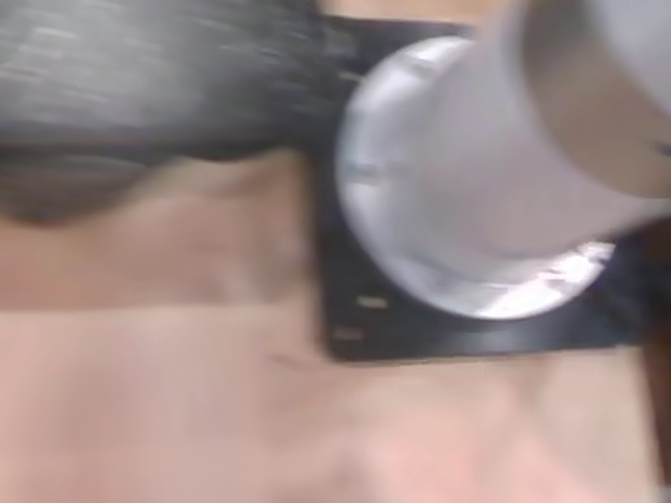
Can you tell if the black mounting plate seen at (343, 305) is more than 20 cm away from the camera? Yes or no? yes
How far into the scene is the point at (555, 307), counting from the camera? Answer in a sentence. It's roughly 42.8 cm from the lens.
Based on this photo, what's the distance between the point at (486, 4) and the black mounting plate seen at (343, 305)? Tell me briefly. About 16.3 cm apart.
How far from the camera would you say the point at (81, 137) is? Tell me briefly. Close to 30.3 cm.
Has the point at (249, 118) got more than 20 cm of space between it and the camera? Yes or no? yes
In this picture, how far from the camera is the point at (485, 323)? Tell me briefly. Looks like 41.6 cm.
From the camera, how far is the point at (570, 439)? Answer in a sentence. It's roughly 42.6 cm from the lens.
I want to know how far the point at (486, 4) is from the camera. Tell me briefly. Estimated at 47.2 cm.
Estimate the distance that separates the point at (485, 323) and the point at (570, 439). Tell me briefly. 6.2 cm
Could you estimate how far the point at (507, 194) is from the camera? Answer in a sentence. I'd say 33.7 cm.
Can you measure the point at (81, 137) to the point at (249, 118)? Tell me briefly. Close to 5.0 cm.
